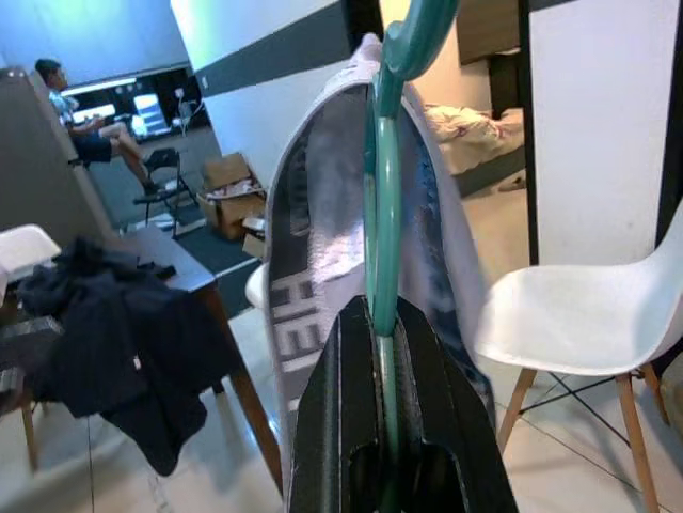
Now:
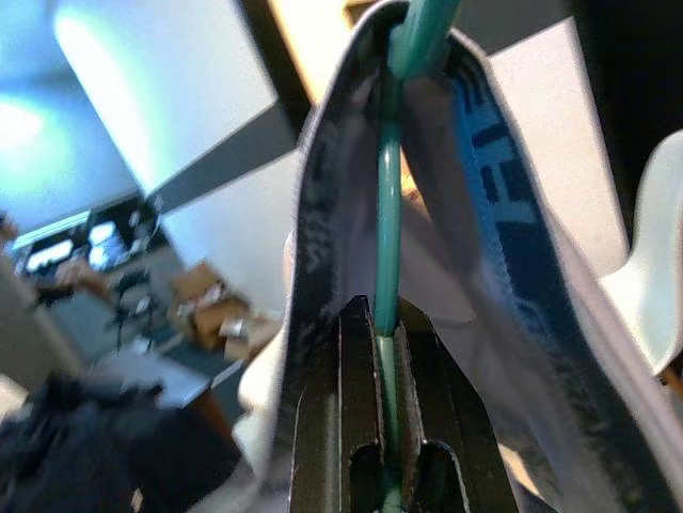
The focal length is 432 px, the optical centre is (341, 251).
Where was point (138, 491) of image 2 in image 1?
[138, 354]
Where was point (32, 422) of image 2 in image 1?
[57, 277]
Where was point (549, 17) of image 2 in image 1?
out of view
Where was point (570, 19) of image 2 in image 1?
out of view
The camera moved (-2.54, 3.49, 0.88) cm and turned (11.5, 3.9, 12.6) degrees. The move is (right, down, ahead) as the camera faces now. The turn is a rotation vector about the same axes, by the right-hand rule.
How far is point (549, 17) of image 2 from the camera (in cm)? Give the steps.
Same point in image 1: out of view, so can't triangulate
Depth ~ 86.9 cm
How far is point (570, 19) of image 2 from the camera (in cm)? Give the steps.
Same point in image 1: out of view, so can't triangulate
Depth ~ 84.6 cm
